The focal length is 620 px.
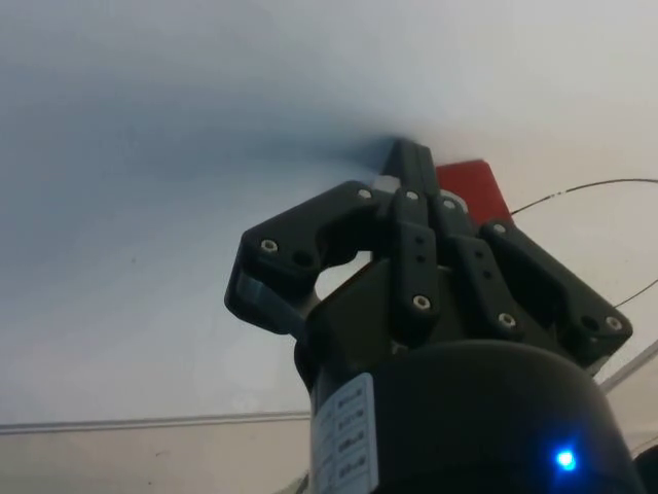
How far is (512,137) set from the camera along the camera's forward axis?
266 millimetres

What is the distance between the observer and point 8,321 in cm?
32.8

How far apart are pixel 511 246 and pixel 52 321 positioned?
254 mm

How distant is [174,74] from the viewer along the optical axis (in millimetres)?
218

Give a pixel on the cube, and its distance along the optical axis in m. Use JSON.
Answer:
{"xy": [470, 187], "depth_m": 0.269}

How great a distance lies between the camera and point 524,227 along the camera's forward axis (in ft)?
1.05

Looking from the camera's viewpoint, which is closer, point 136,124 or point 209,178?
point 136,124

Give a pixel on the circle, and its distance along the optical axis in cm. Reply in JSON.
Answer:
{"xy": [586, 187], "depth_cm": 30.2}

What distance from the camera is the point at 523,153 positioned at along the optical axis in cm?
27.5

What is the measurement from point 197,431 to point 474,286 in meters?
0.40

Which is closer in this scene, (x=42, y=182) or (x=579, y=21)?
(x=579, y=21)

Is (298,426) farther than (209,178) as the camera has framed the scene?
Yes

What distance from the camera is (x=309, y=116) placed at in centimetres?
24.1

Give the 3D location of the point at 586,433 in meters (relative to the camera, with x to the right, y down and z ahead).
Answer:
(0.043, 0.030, 0.107)

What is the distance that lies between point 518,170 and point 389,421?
0.20 m

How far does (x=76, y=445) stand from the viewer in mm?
489

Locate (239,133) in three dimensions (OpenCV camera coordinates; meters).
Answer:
(-0.036, -0.048, 0.243)

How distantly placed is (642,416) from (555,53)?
0.50 meters

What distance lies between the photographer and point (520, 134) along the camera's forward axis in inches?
10.42
